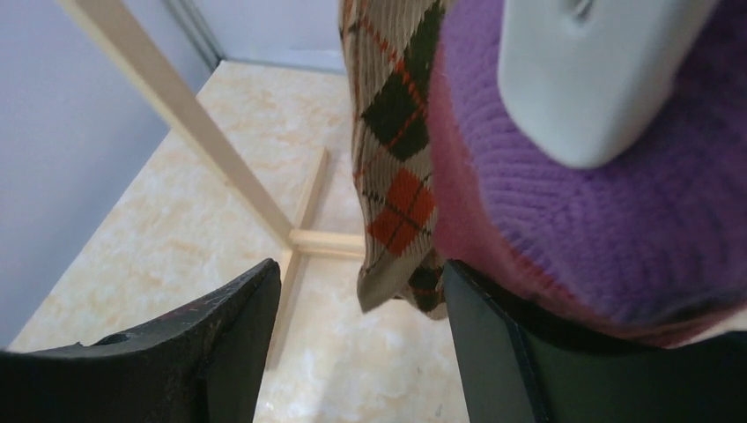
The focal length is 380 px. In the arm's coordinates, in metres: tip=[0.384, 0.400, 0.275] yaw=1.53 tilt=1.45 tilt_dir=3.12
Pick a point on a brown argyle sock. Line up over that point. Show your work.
Brown argyle sock: at (388, 132)
Spot straight below the gripper: (418, 381)
Offset right in the picture ≈ 0.017 m (measured parallel to the ground, though from here the point appears left of the landing spot)
Offset up in the picture ≈ 0.036 m
Picture right, in the arm's axes = (cos(yaw), sin(yaw)) = (cos(1.53), sin(1.53)) = (0.041, 0.999)
Picture up, in the arm's axes = (-sin(yaw), cos(yaw)) = (-0.999, 0.041)
Move = offset right * picture right + offset up * picture up = 0.017 * (0.041, 0.999) + 0.036 * (-0.999, 0.041) = (-0.035, 0.018) m
New position = tip + move = (0.384, 0.400) + (-0.035, 0.018) = (0.349, 0.418) m
Length of the move = sqrt((-0.035)^2 + 0.018^2) = 0.039 m
Lined up before the move (within 0.02 m)? 0.039 >= 0.02, so no
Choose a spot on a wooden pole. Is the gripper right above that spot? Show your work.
Wooden pole: at (176, 115)
Spot straight below the gripper: (418, 381)
Offset right in the picture ≈ -0.129 m
Offset up in the picture ≈ 0.128 m
Picture right, in the arm's axes = (cos(yaw), sin(yaw)) = (cos(1.53), sin(1.53)) = (0.041, 0.999)
Picture up, in the arm's axes = (-sin(yaw), cos(yaw)) = (-0.999, 0.041)
Move = offset right * picture right + offset up * picture up = -0.129 * (0.041, 0.999) + 0.128 * (-0.999, 0.041) = (-0.133, -0.124) m
New position = tip + move = (0.384, 0.400) + (-0.133, -0.124) = (0.251, 0.276) m
Length of the move = sqrt((-0.133)^2 + (-0.124)^2) = 0.182 m
Lined up (within 0.02 m)? 0.182 >= 0.02, so no
